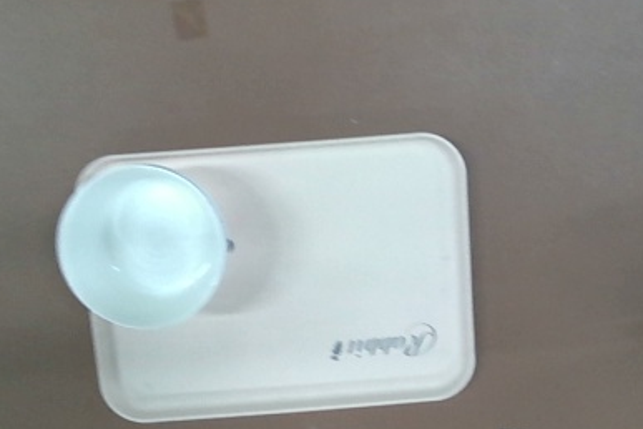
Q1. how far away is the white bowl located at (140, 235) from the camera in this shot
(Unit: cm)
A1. Approximately 50.2 cm

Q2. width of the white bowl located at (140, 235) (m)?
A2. Approximately 0.118 m

